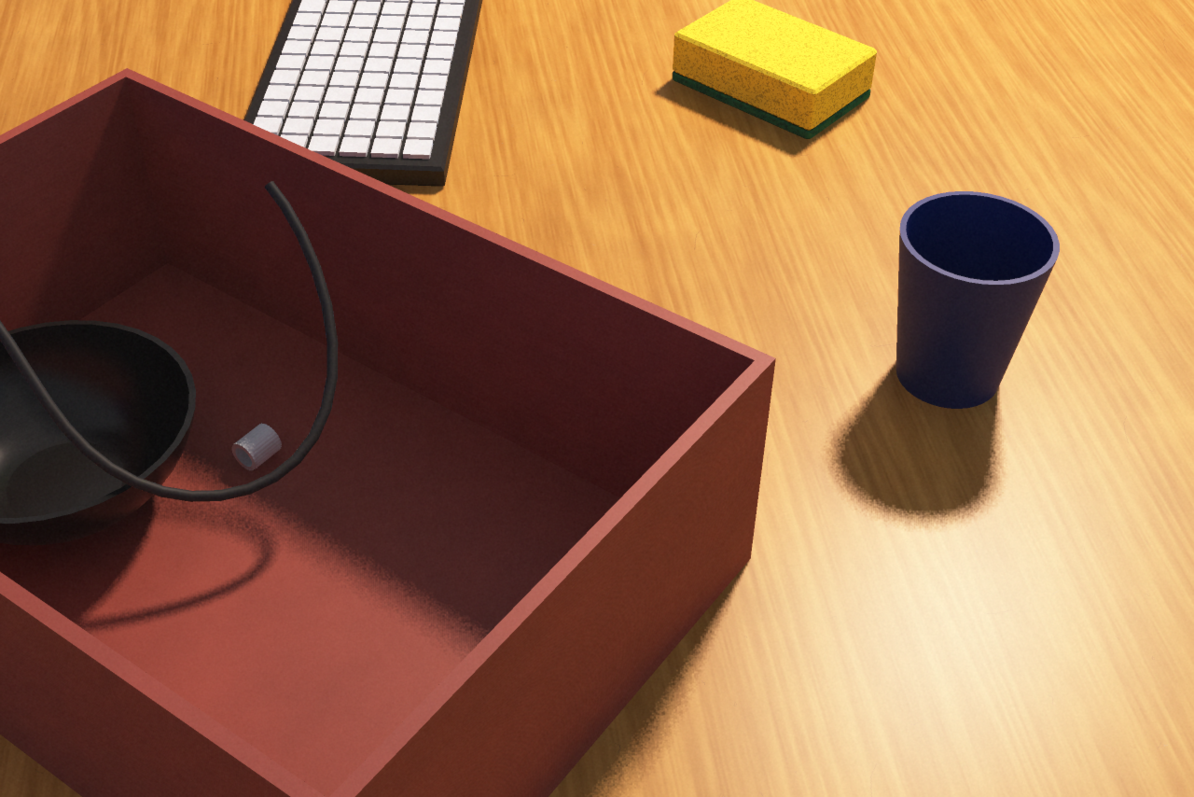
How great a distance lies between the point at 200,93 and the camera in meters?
0.968

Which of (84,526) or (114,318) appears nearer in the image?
(84,526)

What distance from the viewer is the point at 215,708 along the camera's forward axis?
60.9 cm

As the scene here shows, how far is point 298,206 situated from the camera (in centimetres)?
72.4

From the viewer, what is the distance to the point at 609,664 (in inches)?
22.90

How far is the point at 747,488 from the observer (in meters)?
0.634

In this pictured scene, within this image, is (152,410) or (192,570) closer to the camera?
(192,570)

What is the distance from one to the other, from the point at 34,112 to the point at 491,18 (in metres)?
0.312

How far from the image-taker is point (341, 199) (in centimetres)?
70.0

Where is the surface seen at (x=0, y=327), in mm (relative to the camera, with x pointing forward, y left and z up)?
(631, 252, 30)

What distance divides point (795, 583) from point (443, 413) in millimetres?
196

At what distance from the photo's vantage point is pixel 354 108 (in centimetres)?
92.5

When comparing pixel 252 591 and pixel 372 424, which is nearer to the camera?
pixel 252 591

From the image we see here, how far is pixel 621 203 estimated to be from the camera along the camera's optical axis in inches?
34.77

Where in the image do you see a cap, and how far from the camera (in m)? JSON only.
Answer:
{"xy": [256, 447], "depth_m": 0.703}

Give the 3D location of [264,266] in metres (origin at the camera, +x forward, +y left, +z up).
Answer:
(0.772, 0.172, 0.068)

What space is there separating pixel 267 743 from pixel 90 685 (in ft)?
0.372

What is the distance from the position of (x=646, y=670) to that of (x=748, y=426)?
0.365ft
